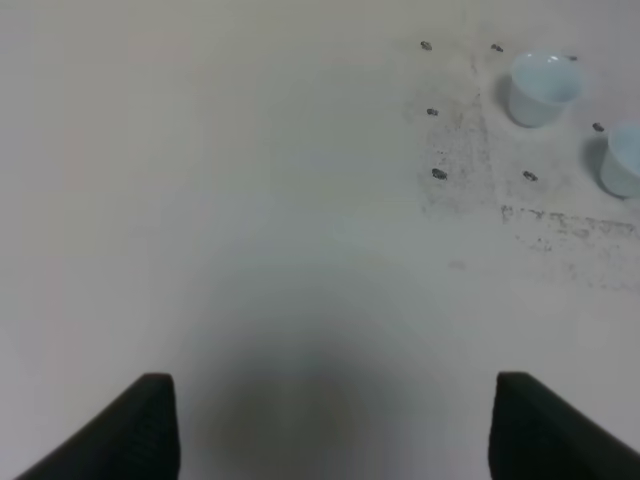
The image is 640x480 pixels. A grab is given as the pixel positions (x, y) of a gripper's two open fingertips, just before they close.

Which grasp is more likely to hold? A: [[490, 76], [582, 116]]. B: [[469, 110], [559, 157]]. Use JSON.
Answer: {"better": "A", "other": "misses"}

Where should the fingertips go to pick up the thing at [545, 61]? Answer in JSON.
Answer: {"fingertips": [[491, 78], [579, 119]]}

